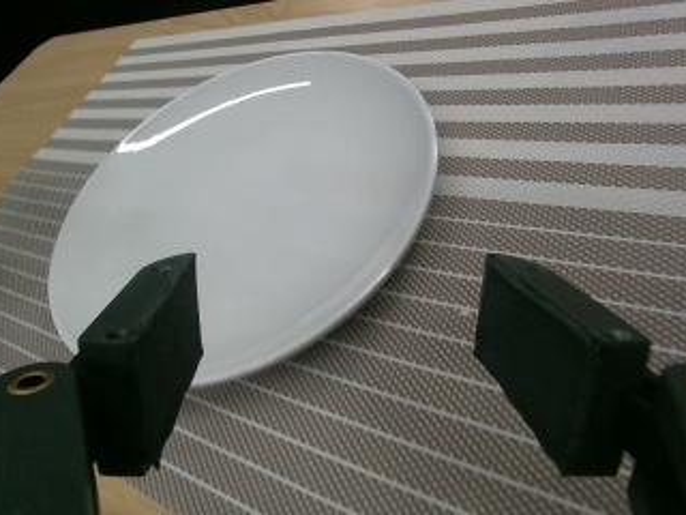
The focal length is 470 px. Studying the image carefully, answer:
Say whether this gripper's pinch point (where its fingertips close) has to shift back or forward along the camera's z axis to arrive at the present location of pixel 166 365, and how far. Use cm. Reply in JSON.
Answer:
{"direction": "back", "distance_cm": 3.5}

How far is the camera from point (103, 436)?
0.225 ft

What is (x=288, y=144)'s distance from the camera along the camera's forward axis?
24.5 centimetres

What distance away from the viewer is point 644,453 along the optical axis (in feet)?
0.22

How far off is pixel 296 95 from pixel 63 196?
0.571 feet

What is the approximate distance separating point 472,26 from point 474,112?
0.07 metres

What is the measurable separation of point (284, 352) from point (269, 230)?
0.235ft

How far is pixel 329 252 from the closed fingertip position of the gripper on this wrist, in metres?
0.08

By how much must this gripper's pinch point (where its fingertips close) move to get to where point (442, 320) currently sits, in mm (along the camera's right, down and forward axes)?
(37, 16, 59)

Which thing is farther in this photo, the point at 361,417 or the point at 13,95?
the point at 13,95

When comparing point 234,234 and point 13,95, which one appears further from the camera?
point 13,95

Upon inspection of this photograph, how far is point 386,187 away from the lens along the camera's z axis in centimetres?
20.1

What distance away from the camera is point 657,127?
0.630 feet

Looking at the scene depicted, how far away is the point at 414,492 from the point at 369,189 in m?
0.12

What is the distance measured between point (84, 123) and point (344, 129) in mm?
237

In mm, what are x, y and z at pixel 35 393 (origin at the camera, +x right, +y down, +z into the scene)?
(-42, 19, 60)

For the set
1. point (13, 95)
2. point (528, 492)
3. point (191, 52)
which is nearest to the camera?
point (528, 492)

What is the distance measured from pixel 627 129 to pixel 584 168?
25 mm

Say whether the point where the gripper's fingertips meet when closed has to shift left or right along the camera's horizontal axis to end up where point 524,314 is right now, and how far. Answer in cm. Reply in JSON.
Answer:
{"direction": "right", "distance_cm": 3.3}

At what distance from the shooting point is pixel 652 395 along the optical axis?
0.07 metres

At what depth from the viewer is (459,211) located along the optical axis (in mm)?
196

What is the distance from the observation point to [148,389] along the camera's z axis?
7.0cm

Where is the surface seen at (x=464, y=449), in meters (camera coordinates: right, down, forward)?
(0.037, 0.059, 0.146)

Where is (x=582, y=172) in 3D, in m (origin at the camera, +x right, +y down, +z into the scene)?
(0.093, -0.033, 0.190)

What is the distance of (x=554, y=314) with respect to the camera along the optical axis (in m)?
0.08

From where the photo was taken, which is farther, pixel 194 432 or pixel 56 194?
pixel 56 194

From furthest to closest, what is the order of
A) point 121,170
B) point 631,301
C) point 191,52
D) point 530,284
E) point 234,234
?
1. point 191,52
2. point 121,170
3. point 234,234
4. point 631,301
5. point 530,284
